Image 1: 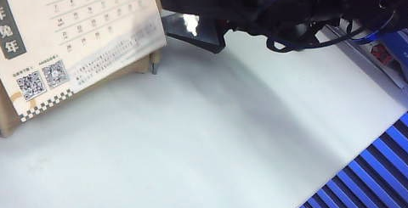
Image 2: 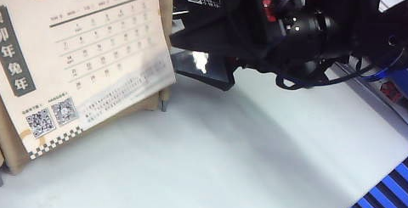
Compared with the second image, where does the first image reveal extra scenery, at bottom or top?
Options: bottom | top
bottom

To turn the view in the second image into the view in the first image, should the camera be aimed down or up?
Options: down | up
down

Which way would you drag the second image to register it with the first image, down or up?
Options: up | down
up

